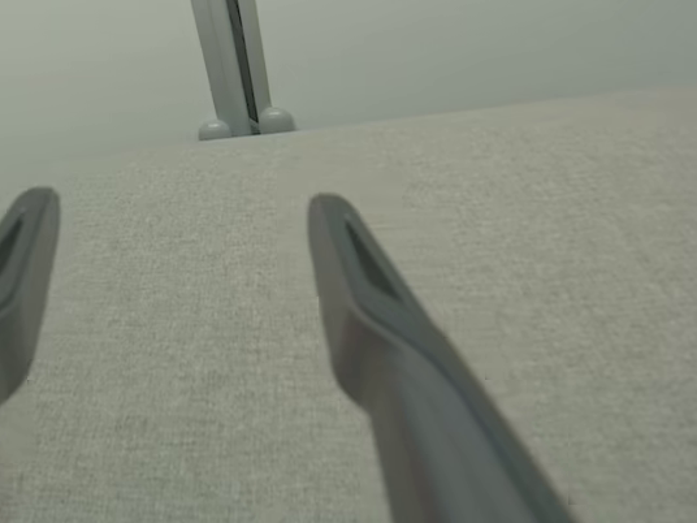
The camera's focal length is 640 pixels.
Along the camera's viewing axis, point column 602, row 353 is 24.5cm out.
Of point column 382, row 190 and point column 79, row 106, the one nearer the lens is point column 382, row 190.
Along the camera's viewing axis, point column 437, row 229 is 30.4cm out.
As far as I can tell, point column 217, row 394 is 23.4cm from the camera.
From the lens, point column 549, row 349 is about 24.7cm away.
